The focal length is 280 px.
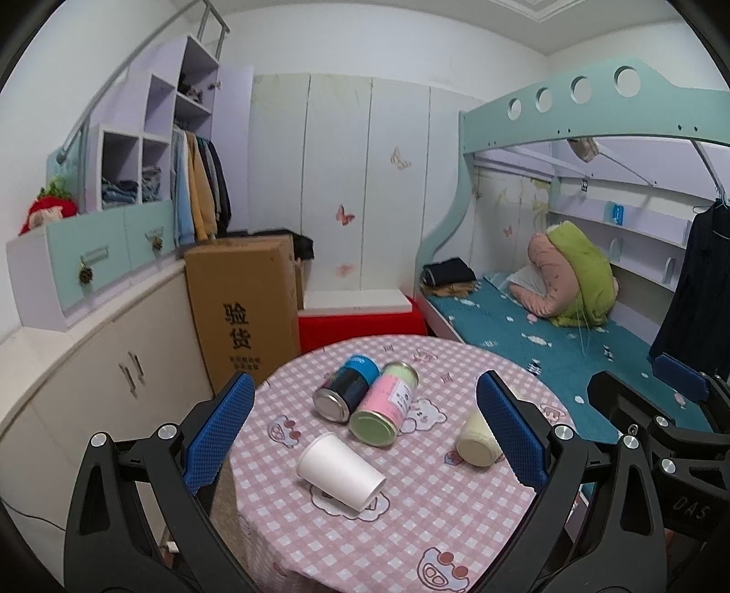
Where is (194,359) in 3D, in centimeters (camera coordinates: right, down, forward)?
(-76.5, 29.2, 105.9)

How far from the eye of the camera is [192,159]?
1.03 metres

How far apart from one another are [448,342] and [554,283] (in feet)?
3.64

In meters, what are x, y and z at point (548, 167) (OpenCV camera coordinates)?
(1.438, -0.994, 1.701)

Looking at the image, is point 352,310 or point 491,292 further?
point 491,292

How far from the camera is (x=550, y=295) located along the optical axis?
1326 mm

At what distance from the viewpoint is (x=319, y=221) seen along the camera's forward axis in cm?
169.8

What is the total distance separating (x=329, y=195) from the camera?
165.1cm

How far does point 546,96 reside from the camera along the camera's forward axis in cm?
82.7

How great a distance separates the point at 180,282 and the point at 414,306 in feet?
4.38

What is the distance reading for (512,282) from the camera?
5.422ft

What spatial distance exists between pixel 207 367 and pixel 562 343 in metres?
1.73

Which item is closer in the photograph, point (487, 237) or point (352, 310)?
point (352, 310)

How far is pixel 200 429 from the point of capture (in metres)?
0.07

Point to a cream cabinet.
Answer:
(91,383)

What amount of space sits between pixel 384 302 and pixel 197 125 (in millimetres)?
1630

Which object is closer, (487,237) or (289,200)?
(289,200)

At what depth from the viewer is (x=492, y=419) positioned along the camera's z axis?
9.1 cm
